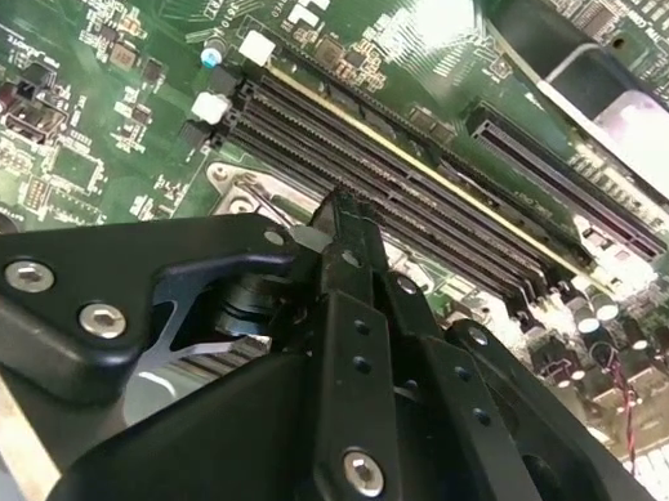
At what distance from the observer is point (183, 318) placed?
10.0 centimetres

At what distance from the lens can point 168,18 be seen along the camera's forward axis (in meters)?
0.149

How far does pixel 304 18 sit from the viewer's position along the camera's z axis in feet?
0.487

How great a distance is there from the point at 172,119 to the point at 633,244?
0.548 feet

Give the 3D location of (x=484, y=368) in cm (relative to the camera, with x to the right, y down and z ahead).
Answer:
(3.1, 2.5, 10.9)

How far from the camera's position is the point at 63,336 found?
6.4 centimetres

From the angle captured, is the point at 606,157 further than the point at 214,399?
Yes

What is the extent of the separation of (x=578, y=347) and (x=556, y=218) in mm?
77

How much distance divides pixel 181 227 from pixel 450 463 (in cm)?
6.3

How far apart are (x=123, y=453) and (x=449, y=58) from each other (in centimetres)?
14.0

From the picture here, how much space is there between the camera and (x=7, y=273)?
0.068 metres

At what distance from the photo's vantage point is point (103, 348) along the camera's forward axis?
0.066 m

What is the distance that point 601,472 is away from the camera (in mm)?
87

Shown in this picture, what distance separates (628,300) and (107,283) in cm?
21.2

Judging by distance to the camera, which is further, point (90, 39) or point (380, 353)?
point (90, 39)

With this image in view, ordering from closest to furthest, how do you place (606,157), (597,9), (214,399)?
(214,399)
(606,157)
(597,9)

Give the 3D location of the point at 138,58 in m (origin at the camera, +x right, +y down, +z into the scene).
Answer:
(-0.061, -0.060, 0.157)

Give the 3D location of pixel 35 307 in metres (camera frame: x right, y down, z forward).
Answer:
(-0.040, 0.008, 0.066)

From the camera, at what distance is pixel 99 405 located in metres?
0.070

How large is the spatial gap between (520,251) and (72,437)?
16.9 centimetres

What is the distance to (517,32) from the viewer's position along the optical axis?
0.109 metres

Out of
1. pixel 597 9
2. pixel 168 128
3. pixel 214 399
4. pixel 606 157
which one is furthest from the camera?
pixel 168 128
